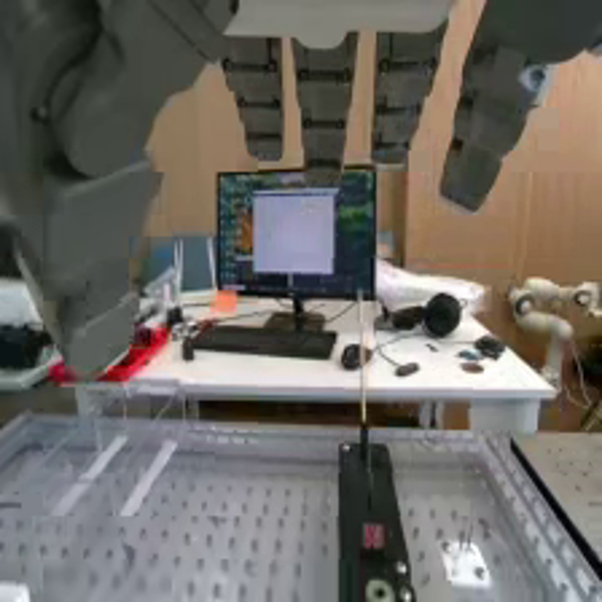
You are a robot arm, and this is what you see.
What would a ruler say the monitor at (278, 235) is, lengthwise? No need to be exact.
Around 539 millimetres
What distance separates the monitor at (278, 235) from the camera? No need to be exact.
Around 1253 millimetres
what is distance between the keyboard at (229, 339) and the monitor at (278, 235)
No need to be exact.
Around 319 millimetres
